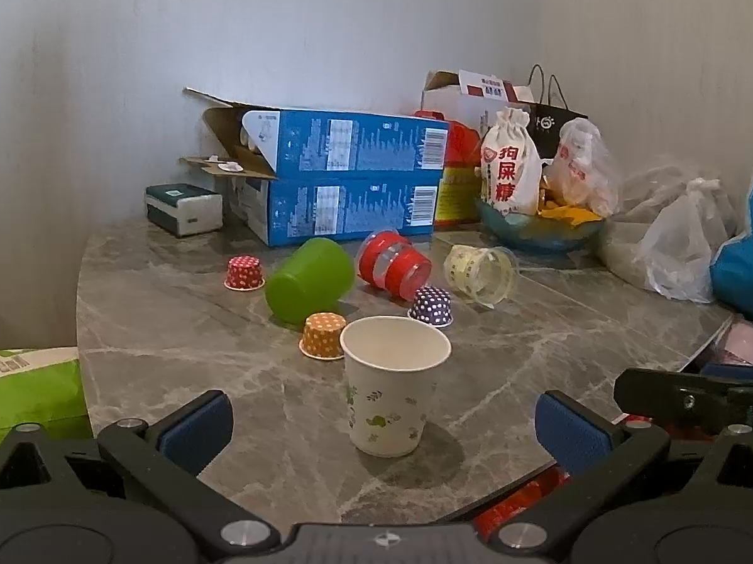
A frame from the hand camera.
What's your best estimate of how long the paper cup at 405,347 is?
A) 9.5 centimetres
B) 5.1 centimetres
A) 9.5 centimetres

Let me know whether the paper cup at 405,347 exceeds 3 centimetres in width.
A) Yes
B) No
A) Yes

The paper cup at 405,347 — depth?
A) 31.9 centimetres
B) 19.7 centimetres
A) 31.9 centimetres

